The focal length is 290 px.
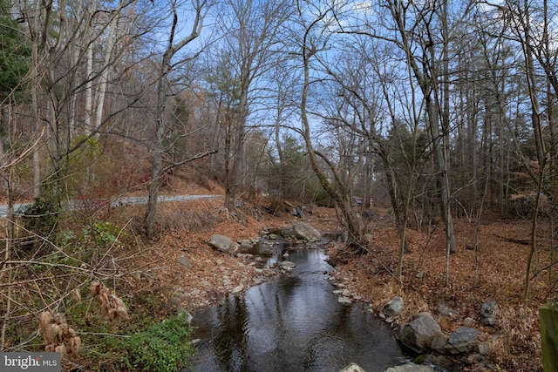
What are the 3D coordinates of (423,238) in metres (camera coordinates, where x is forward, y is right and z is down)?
(10.98, 5.52, 2.00)

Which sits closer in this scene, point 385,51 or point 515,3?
point 515,3

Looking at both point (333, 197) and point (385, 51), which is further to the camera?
point (333, 197)

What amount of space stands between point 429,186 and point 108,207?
1506 cm

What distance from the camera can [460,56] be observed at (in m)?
7.73

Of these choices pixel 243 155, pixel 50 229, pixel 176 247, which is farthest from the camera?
pixel 243 155

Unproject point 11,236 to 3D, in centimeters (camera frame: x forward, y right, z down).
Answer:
(233, -217, 41)

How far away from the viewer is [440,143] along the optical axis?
954 cm

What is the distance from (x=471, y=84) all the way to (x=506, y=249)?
5960 millimetres

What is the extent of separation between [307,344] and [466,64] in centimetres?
874

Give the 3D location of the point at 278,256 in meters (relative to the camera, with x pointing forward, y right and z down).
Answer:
(11.17, -0.02, 2.75)

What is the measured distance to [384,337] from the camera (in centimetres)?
538

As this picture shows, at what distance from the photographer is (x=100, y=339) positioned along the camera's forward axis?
395cm

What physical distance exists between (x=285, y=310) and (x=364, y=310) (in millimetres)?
1797

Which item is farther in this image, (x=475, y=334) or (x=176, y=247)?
(x=176, y=247)

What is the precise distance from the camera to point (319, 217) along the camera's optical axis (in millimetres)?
22172

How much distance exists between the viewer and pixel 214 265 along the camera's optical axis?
29.5ft

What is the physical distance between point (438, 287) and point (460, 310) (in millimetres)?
997

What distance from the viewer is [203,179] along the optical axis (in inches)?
870

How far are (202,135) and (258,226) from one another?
6.41 meters

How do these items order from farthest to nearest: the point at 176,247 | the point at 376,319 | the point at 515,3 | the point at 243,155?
the point at 243,155 > the point at 176,247 > the point at 376,319 > the point at 515,3

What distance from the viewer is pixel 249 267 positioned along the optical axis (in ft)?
30.8

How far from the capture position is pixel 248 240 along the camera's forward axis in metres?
12.9
